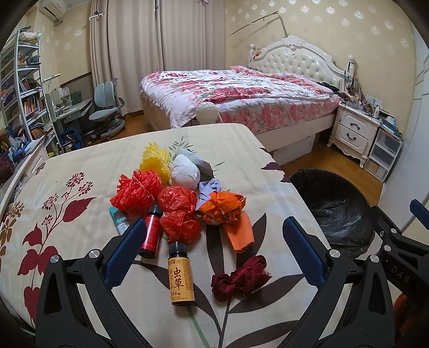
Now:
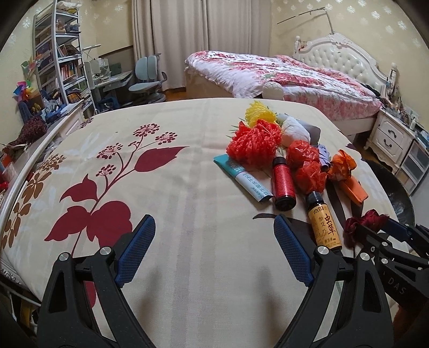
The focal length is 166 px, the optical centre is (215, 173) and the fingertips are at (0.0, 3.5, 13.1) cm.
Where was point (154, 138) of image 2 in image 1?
[78, 188]
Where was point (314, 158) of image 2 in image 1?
[176, 207]
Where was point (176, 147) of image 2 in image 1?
[88, 198]
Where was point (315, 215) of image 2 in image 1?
[169, 266]
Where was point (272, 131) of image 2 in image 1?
[145, 181]
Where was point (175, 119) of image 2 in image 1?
[96, 166]
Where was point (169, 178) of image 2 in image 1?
[79, 228]
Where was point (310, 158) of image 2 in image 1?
[171, 208]
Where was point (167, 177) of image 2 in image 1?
[78, 227]
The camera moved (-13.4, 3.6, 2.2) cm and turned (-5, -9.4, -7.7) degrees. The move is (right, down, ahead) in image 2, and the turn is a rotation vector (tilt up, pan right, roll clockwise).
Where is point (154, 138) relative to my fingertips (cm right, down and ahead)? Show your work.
Match in image 1: (78, 188)
Lens distortion: too large to triangulate
Estimated depth ≈ 28.2 cm
Right of the camera ≈ -10.9 cm
Down from the camera ≈ -6.3 cm
Offset = (right, down, depth) - fingertips = (-10.9, -6.3, 28.2) - (0.0, 3.5, 13.1) = (-10.9, -9.8, 15.1) cm
Would closing now pinch that exact spot? no
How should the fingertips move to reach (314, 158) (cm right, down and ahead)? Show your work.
Match in image 1: (176, 207)
Lens distortion: too large to triangulate
Estimated depth ≈ 16.9 cm
Right of the camera ≈ 11.6 cm
Down from the camera ≈ -1.8 cm
Offset = (right, down, depth) - fingertips = (11.6, -1.8, 16.9) - (0.0, 3.5, 13.1) = (11.6, -5.3, 3.8) cm
Would closing now pinch that exact spot? no
